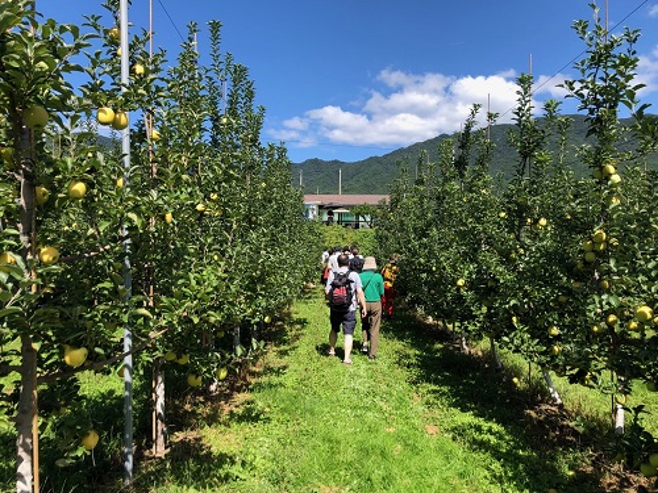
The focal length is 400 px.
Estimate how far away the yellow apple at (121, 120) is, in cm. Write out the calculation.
Opposite edges: (119, 111), (119, 130)
Physical size ≈ 10.6 cm
Apparent size = 130 - 111 = 19 px
Depth = focal length × physical size / apparent size = 400 × 10.6 / 19 = 223.2 cm
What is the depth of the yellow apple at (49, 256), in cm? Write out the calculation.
Opposite edges: (38, 255), (59, 255)
Physical size ≈ 9.9 cm
Apparent size = 59 - 38 = 21 px
Depth = focal length × physical size / apparent size = 400 × 9.9 / 21 = 188.6 cm
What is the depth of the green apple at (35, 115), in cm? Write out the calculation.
Opposite edges: (22, 117), (48, 117)
Physical size ≈ 11.1 cm
Apparent size = 48 - 22 = 26 px
Depth = focal length × physical size / apparent size = 400 × 11.1 / 26 = 170.8 cm
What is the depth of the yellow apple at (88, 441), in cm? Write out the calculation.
Opposite edges: (97, 432), (84, 448)
Physical size ≈ 11.3 cm
Apparent size = √((97 - 84)² + (448 - 432)²) = 21 px
Depth = focal length × physical size / apparent size = 400 × 11.3 / 21 = 215.2 cm
